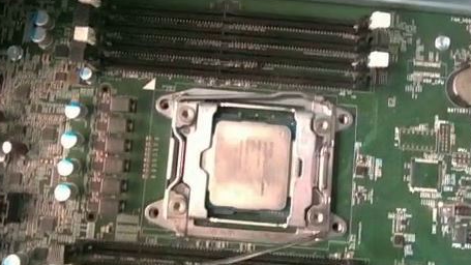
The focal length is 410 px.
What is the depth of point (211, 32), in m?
0.217
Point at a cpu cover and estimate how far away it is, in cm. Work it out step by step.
Location: (319, 178)
Opposite edges: (169, 160), (331, 171)
Span in pixels = sqrt((331 - 169)^2 + (171 - 160)^2) = 162 px
True span: about 8.2 cm
Distance from the camera = focal length * true span / span in pixels = 410 * 8.2 / 162 = 20.8 cm
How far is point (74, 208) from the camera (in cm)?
20.8
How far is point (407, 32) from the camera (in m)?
0.223
